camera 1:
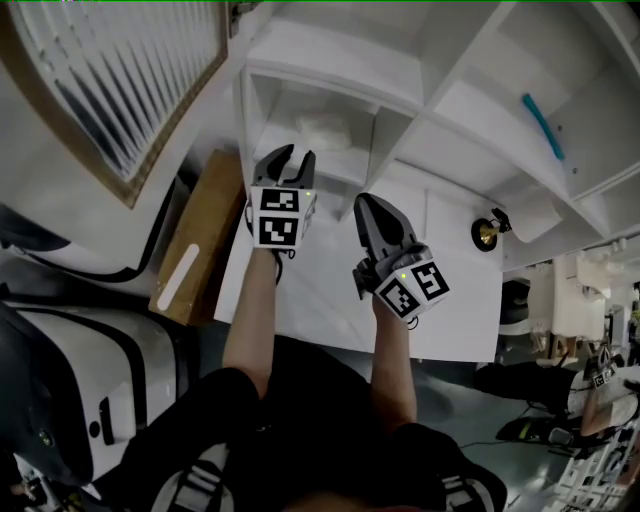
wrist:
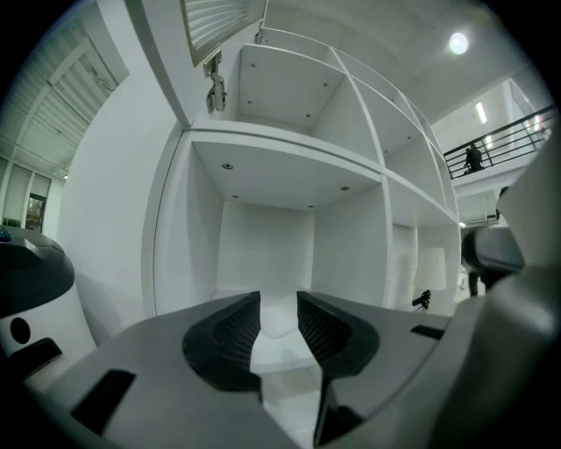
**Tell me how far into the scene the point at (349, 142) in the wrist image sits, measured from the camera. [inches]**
9.1

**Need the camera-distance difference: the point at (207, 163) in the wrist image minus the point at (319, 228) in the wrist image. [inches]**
-7.4

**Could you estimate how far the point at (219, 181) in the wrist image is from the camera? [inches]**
8.1

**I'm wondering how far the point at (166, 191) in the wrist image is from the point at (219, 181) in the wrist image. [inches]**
4.5

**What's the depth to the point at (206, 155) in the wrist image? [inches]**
5.2

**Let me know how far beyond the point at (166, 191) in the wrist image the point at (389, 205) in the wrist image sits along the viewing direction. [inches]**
2.5

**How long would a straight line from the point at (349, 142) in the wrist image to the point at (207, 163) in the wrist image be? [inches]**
10.6

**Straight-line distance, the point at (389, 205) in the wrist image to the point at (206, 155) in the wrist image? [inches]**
10.0

